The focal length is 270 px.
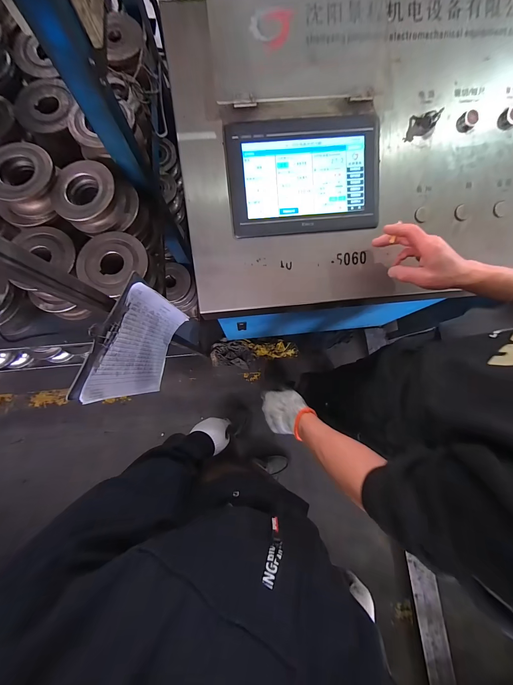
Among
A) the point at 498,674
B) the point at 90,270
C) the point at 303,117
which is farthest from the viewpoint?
the point at 498,674

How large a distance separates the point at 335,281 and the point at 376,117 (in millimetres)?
298

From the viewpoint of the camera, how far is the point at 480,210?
0.546 meters

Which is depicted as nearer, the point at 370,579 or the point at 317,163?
the point at 317,163

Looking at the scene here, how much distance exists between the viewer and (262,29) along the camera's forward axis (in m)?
0.433

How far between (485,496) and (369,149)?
1.852ft

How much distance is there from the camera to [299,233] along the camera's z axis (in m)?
0.504

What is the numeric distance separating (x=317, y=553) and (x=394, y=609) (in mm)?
1568

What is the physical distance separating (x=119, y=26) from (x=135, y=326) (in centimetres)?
78.1

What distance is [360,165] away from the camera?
1.641ft

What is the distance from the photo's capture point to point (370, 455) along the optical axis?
1.244 feet

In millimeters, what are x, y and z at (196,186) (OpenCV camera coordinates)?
(-106, -276, 469)

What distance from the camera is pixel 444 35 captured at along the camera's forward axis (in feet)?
1.548

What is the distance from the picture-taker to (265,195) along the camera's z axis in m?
0.488

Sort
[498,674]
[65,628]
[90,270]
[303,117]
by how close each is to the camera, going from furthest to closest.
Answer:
[498,674], [90,270], [303,117], [65,628]

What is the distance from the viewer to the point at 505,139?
0.518 meters

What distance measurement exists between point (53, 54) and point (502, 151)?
783 mm

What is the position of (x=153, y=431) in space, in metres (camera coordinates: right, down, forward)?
(-0.598, 0.515, 1.543)

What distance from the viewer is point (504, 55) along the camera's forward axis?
49.0cm

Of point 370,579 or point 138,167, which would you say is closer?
point 138,167

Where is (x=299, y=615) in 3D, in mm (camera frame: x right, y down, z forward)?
(36, 226, 220)

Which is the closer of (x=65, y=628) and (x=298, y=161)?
(x=65, y=628)

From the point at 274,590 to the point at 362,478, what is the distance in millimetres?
193
